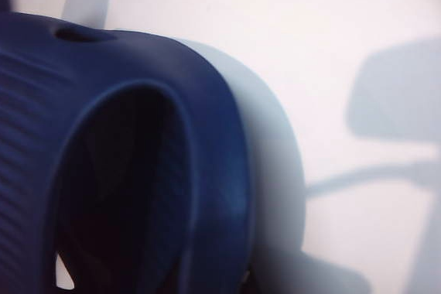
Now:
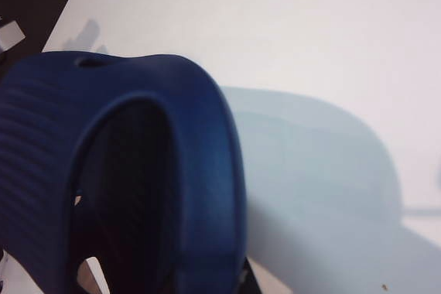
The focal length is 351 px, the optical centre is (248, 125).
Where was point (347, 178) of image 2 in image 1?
hidden
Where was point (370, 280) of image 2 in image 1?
out of view
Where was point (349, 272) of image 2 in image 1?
out of view
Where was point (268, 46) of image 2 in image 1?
hidden
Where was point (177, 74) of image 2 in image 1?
on the gripper
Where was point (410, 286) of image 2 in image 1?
out of view
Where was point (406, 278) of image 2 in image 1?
out of view
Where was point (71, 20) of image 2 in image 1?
out of view
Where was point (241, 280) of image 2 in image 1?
on the gripper
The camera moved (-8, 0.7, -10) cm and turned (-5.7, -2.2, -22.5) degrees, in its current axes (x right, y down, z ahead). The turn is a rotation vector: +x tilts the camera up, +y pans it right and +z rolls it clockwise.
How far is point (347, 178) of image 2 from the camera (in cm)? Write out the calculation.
Match in image 1: hidden, so can't triangulate
Depth by eye ≈ 22.4 cm
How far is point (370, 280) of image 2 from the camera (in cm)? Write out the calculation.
Match in image 1: out of view, so can't triangulate
Depth by eye ≈ 19.5 cm
